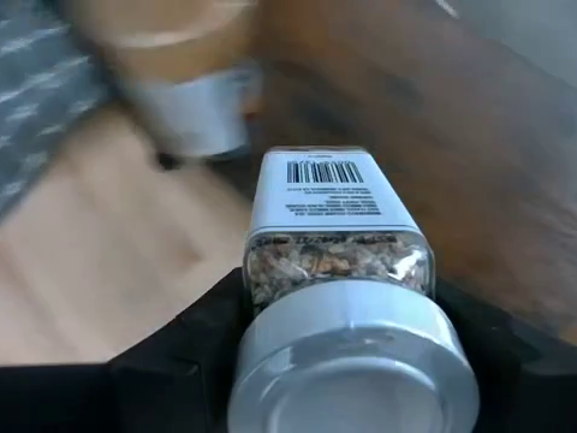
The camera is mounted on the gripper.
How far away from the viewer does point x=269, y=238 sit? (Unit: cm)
Its depth is about 8.2cm.
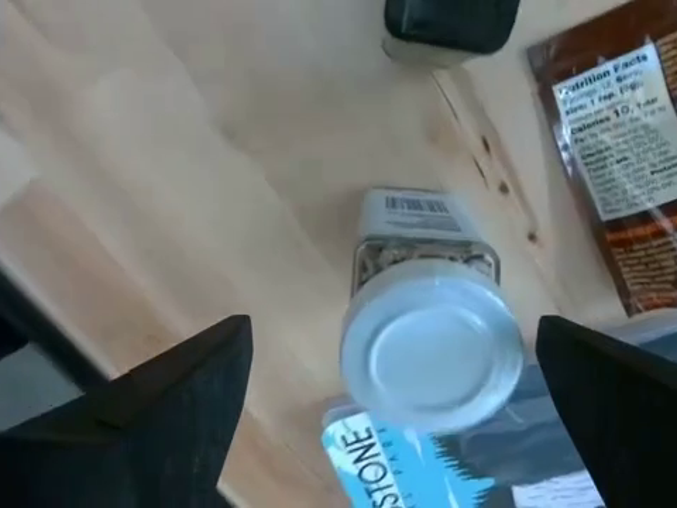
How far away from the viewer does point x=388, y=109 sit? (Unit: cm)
Its depth is about 19.5cm.
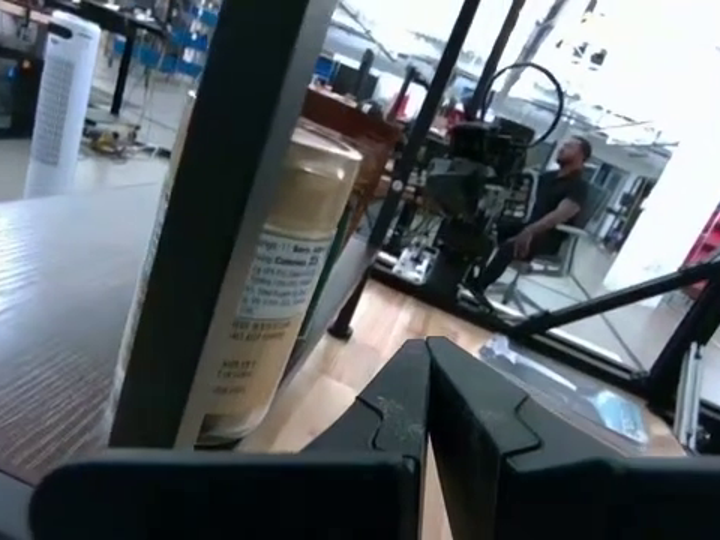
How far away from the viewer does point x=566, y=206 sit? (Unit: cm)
Its depth is about 314.1cm.
